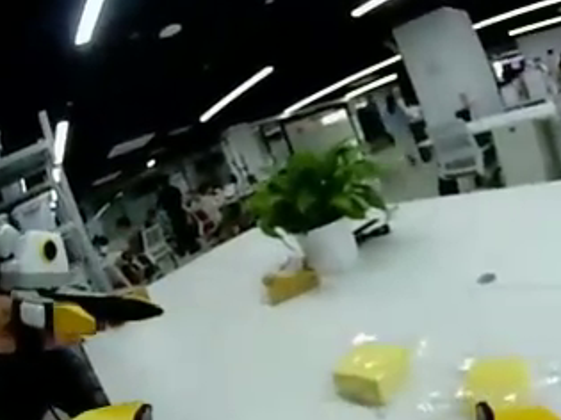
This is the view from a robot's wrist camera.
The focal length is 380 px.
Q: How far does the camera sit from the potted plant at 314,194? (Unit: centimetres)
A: 91cm
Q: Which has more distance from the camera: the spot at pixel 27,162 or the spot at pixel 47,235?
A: the spot at pixel 27,162
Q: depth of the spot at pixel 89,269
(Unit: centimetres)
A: 227cm
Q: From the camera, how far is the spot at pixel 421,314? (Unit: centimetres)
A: 59cm
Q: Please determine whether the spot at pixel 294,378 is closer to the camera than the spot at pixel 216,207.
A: yes
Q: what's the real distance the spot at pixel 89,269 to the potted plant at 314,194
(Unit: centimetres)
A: 198cm
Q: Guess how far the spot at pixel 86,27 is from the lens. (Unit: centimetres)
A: 234cm
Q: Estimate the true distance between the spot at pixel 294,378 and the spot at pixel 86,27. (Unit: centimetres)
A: 286cm
